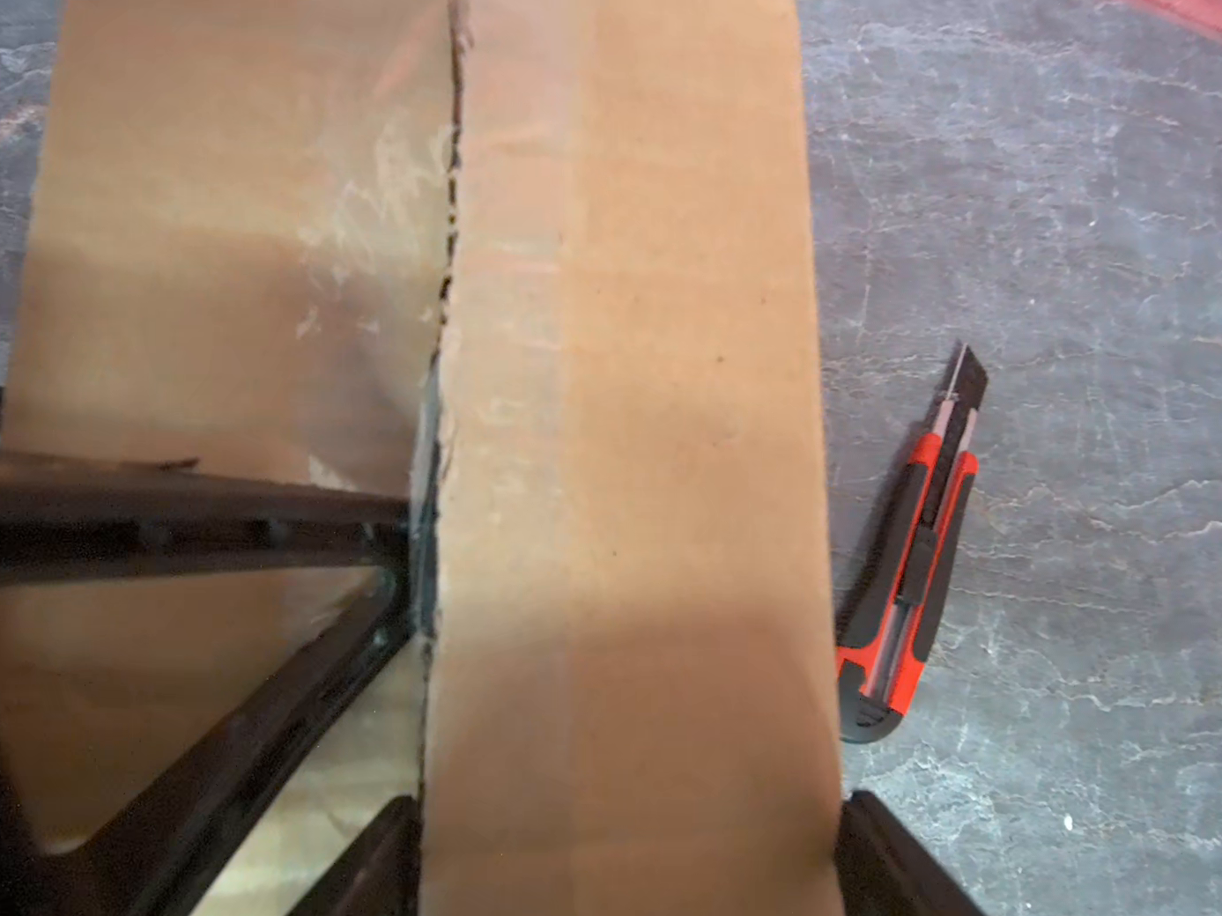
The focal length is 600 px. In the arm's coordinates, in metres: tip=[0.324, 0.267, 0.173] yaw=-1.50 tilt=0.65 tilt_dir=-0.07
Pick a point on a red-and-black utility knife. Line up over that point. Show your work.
Red-and-black utility knife: at (896, 605)
Spot straight below the gripper: (617, 832)
Offset right in the image ≈ 0.141 m
Offset up in the image ≈ 0.033 m
Image right, in the arm's axes = (cos(yaw), sin(yaw)) = (cos(-1.50), sin(-1.50)) = (0.071, -0.997)
Image up, in the arm's axes = (-sin(yaw), cos(yaw)) = (0.997, 0.071)
Move = offset right × image right + offset up × image up = 0.141 × (0.071, -0.997) + 0.033 × (0.997, 0.071) = (0.043, -0.138) m
Goal = tip + move = (0.324, 0.267) + (0.043, -0.138) = (0.367, 0.129) m
Distance to move = √(0.043² + (-0.138)²) = 0.145 m
Already lined up (within 0.02 m)? 0.145 ≥ 0.02, so no
